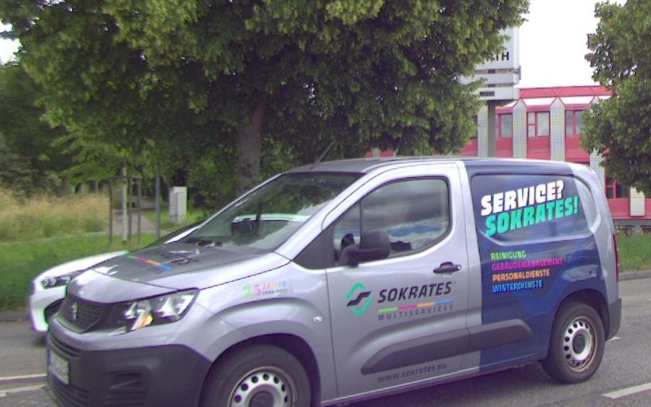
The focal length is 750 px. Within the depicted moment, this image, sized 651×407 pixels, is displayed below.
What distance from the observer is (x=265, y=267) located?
180 inches

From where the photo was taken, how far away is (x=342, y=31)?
11231 mm

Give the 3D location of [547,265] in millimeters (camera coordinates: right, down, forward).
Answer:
(1717, 461, 5658)

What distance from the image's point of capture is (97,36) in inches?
508

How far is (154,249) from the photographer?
519 centimetres

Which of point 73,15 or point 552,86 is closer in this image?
point 73,15

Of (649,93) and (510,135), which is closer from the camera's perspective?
(649,93)

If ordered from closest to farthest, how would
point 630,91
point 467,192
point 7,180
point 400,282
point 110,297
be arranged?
point 110,297 → point 400,282 → point 467,192 → point 630,91 → point 7,180

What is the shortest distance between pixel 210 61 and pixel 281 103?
212 centimetres

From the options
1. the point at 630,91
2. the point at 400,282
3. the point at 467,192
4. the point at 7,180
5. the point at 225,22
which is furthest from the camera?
the point at 7,180

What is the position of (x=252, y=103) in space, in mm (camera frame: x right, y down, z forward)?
(-1263, -1762, 14155)

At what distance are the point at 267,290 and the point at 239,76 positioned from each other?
9.36 m

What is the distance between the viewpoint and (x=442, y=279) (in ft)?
16.9

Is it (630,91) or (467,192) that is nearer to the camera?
(467,192)

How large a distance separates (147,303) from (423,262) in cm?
172

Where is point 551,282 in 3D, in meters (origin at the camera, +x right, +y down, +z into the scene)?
(1.75, 0.60, 5.68)

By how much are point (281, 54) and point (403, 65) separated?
85.0 inches

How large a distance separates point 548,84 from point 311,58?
99.9 ft

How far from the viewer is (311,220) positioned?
4.76 metres

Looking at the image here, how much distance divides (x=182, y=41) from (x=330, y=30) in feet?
9.45

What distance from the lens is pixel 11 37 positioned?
14182mm

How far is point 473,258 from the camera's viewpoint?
5.26 metres

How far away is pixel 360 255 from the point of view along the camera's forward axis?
15.8 feet
